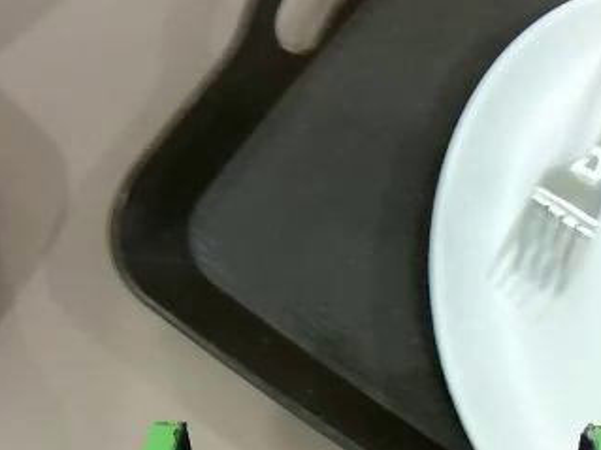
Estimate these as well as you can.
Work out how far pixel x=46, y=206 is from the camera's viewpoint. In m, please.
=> roughly 0.247 m
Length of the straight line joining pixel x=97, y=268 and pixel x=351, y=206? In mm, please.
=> roughly 97 mm
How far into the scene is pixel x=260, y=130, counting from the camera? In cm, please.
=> roughly 25.4 cm
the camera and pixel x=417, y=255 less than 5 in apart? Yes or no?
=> no
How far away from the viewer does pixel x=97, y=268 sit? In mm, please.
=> roughly 244 mm
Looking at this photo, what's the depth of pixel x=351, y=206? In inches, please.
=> roughly 9.9 in
